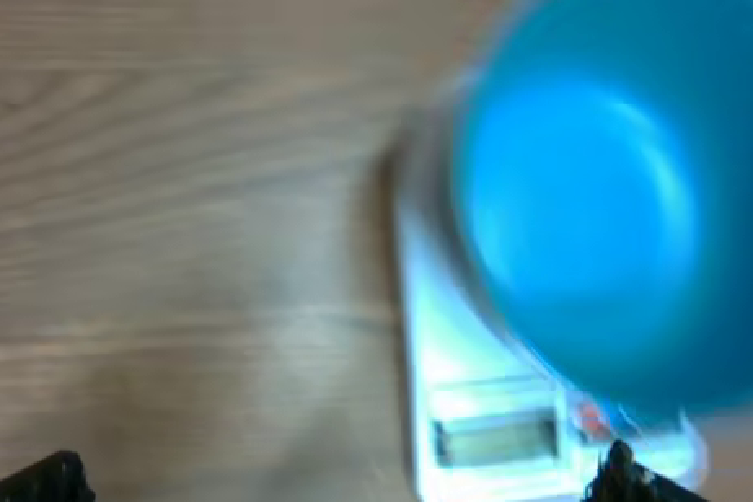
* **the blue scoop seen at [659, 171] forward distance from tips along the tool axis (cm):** 18
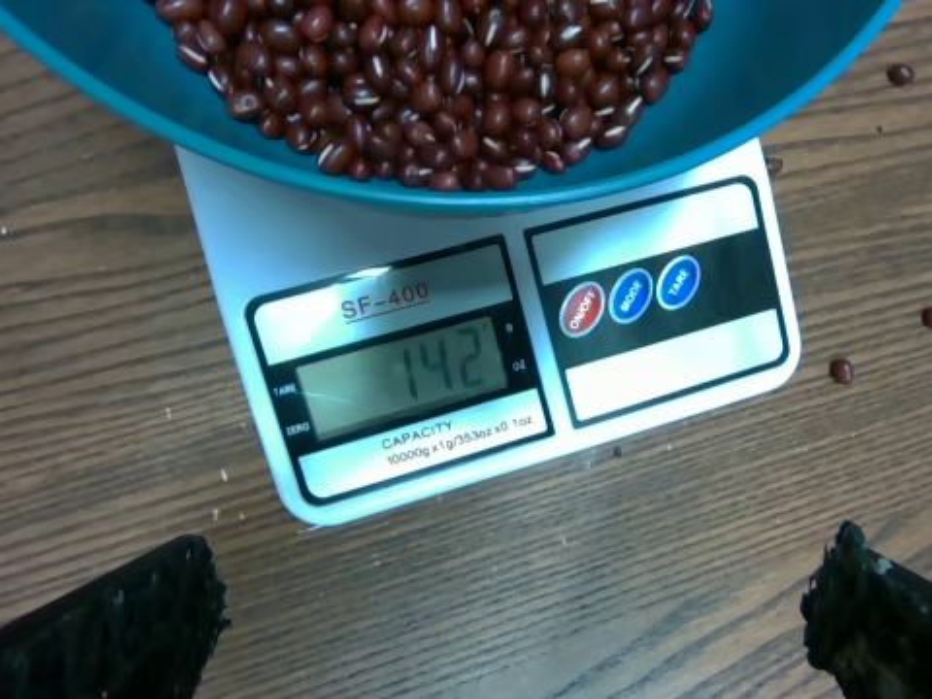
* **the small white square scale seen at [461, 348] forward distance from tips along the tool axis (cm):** 8
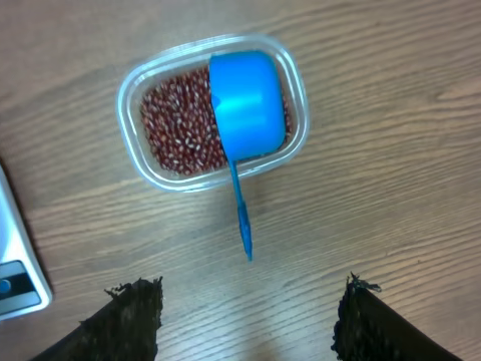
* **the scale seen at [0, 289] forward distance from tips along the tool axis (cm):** 18
